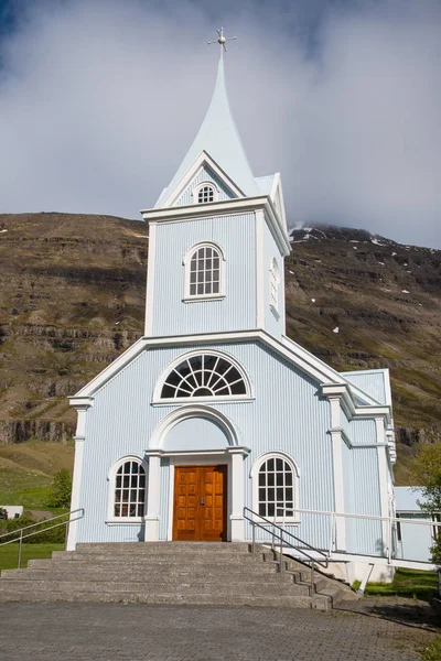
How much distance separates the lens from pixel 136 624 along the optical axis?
36.1 feet

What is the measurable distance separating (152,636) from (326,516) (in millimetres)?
8345

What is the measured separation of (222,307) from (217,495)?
5.83 metres

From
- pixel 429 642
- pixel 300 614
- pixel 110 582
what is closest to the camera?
pixel 429 642

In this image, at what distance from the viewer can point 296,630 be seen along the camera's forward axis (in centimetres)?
1059

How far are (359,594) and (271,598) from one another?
9.89ft

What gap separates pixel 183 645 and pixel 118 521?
9.81 meters

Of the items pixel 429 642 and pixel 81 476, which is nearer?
pixel 429 642

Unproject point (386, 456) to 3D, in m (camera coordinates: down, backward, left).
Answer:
(4.04, -20.59, -5.31)

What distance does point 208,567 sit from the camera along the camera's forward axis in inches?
589

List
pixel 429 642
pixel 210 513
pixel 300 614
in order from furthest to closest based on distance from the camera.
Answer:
pixel 210 513, pixel 300 614, pixel 429 642

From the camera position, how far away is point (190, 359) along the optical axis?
2016 centimetres

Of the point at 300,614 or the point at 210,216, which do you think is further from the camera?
the point at 210,216

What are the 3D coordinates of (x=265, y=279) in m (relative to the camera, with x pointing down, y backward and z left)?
(-1.66, -20.88, -1.45)

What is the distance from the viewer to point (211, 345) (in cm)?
2008

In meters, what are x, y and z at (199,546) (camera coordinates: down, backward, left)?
(5.45, -16.19, 0.54)

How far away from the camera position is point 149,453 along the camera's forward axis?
18859 mm

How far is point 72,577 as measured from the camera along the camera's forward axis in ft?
49.4

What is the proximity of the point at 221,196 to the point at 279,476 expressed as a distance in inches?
378

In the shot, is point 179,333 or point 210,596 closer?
point 210,596

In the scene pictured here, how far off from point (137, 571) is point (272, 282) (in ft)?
36.3

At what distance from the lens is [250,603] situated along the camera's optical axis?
519 inches

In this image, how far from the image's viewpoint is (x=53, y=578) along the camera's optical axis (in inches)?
598
